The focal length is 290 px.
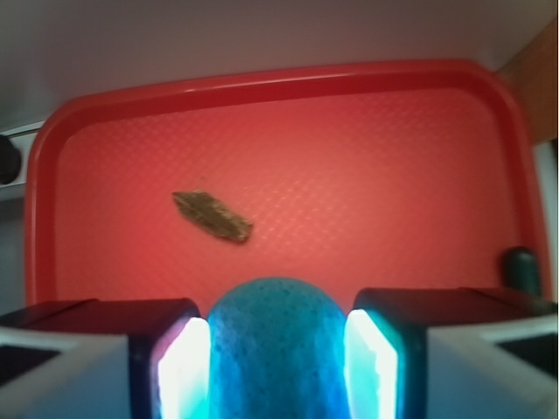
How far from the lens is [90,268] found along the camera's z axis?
0.750 ft

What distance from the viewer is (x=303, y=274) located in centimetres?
22.4

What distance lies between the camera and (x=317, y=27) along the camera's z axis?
197 millimetres

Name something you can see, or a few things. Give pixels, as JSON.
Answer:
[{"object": "blue ball", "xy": [273, 345]}]

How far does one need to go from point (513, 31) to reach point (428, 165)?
12.4cm

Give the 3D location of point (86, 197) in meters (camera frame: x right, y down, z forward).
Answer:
(-0.151, -0.013, 0.237)

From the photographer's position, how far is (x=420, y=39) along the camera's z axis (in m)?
0.211

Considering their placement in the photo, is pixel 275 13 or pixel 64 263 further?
pixel 64 263

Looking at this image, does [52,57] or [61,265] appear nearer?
[52,57]

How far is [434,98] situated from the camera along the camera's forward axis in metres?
0.238

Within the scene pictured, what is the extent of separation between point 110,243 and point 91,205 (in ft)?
0.120

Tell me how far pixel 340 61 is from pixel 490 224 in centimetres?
18.2

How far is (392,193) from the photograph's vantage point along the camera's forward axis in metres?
0.230

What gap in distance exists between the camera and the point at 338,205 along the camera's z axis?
230mm

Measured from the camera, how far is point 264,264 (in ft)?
0.741

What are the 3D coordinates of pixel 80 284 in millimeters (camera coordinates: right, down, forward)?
(-151, 57, 227)

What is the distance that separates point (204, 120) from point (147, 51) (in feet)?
0.216
